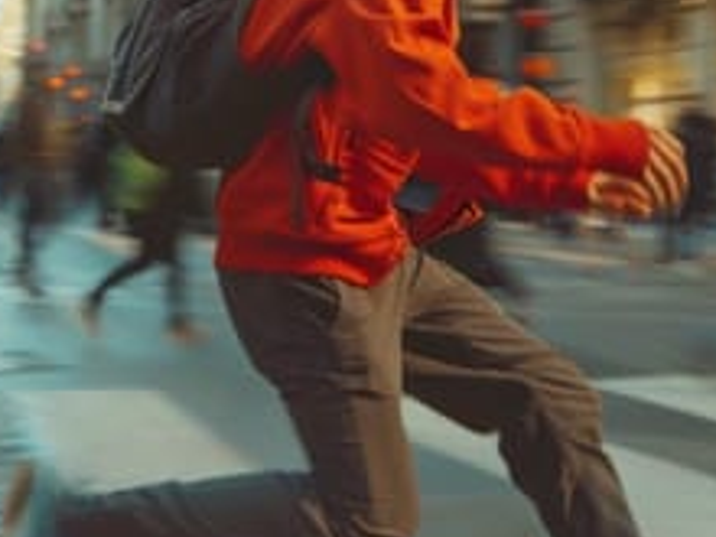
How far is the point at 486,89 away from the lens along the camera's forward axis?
2609mm

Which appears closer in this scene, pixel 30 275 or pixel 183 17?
pixel 183 17

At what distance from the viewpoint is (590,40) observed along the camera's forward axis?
83.9 ft

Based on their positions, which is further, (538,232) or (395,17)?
(538,232)

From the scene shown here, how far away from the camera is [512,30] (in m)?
29.1

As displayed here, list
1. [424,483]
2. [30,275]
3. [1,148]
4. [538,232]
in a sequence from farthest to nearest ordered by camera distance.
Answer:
[1,148] > [538,232] > [30,275] > [424,483]

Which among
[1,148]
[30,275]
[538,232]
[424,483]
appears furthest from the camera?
[1,148]

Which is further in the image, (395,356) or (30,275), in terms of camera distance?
(30,275)

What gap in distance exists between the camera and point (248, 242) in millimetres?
2783

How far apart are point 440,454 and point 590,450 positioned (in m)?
3.18

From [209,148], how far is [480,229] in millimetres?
5721

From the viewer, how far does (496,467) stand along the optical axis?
19.5 ft

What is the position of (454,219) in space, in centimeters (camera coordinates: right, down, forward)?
(16, -8, 307)

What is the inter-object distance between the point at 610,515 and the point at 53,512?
3.07 feet

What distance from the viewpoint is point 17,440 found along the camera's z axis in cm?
649

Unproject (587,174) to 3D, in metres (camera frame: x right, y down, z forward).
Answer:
(0.34, -0.14, 2.69)

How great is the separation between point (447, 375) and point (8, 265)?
14284mm

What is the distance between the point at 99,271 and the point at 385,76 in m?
13.5

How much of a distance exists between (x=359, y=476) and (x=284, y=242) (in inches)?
15.1

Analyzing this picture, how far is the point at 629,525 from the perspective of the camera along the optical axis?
3.01 meters

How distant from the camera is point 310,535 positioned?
2828 millimetres

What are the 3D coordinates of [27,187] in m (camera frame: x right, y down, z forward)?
(-2.56, -0.63, 13.89)

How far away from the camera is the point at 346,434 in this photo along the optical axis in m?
2.78
